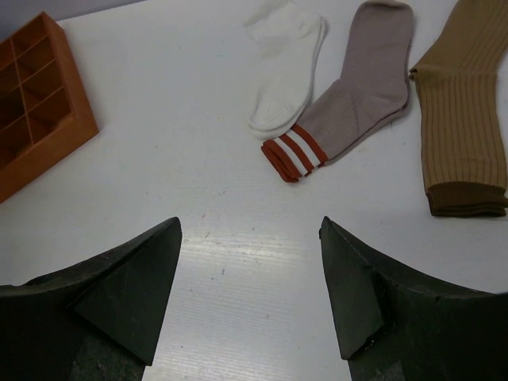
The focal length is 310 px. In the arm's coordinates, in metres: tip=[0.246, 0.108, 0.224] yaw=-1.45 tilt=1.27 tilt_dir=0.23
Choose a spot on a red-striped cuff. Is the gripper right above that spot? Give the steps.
Red-striped cuff: at (294, 152)
Spot straight below the gripper: (321, 276)
Gap right in the image: about -0.022 m
Gap up in the image: about 0.149 m
Image right, in the arm's axes = (cos(yaw), sin(yaw)) = (cos(-1.45), sin(-1.45)) = (0.121, -0.993)
Image up, in the arm's axes = (-sin(yaw), cos(yaw)) = (0.993, 0.121)
Move = gap right * image right + gap up * image up = -0.022 * (0.121, -0.993) + 0.149 * (0.993, 0.121) = (0.145, 0.040) m
Target = tip + move = (0.246, 0.108) + (0.145, 0.040) = (0.391, 0.148) m
Length of the move = sqrt(0.145^2 + 0.040^2) = 0.150 m
Lined up (within 0.02 m)? 0.150 >= 0.02, so no
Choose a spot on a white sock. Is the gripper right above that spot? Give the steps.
White sock: at (288, 33)
Spot straight below the gripper: (321, 276)
Gap right in the image: about -0.025 m
Gap up in the image: about 0.359 m
Image right, in the arm's axes = (cos(yaw), sin(yaw)) = (cos(-1.45), sin(-1.45)) = (0.121, -0.993)
Image up, in the arm's axes = (-sin(yaw), cos(yaw)) = (0.993, 0.121)
Move = gap right * image right + gap up * image up = -0.025 * (0.121, -0.993) + 0.359 * (0.993, 0.121) = (0.353, 0.068) m
Target = tip + move = (0.246, 0.108) + (0.353, 0.068) = (0.599, 0.176) m
Length of the move = sqrt(0.353^2 + 0.068^2) = 0.359 m
Lined up (within 0.02 m)? 0.359 >= 0.02, so no
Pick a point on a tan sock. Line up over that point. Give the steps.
Tan sock: at (456, 77)
Spot straight below the gripper: (321, 276)
Gap right in the image: about 0.172 m
Gap up in the image: about 0.218 m
Image right, in the arm's axes = (cos(yaw), sin(yaw)) = (cos(-1.45), sin(-1.45)) = (0.121, -0.993)
Image up, in the arm's axes = (-sin(yaw), cos(yaw)) = (0.993, 0.121)
Move = gap right * image right + gap up * image up = 0.172 * (0.121, -0.993) + 0.218 * (0.993, 0.121) = (0.237, -0.144) m
Target = tip + move = (0.246, 0.108) + (0.237, -0.144) = (0.483, -0.036) m
Length of the move = sqrt(0.237^2 + (-0.144)^2) = 0.277 m
Lined up already (within 0.02 m)? 0.277 >= 0.02, so no
